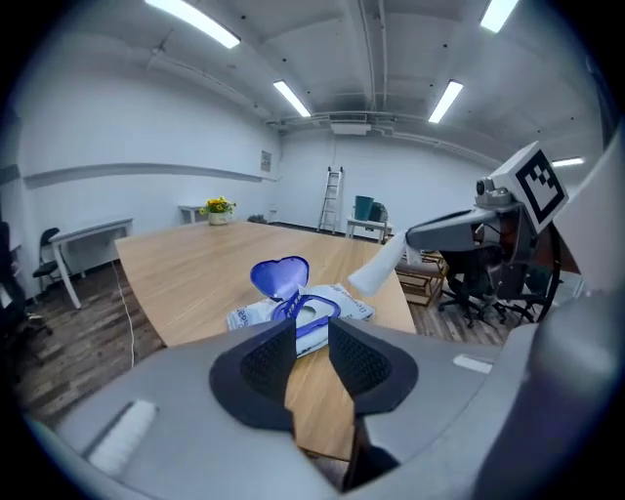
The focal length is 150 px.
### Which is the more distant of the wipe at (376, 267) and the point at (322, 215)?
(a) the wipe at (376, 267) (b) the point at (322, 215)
(b)

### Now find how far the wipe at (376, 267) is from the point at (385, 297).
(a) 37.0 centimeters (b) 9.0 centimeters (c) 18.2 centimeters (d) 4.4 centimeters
(c)

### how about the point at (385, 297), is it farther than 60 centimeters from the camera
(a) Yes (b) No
(b)

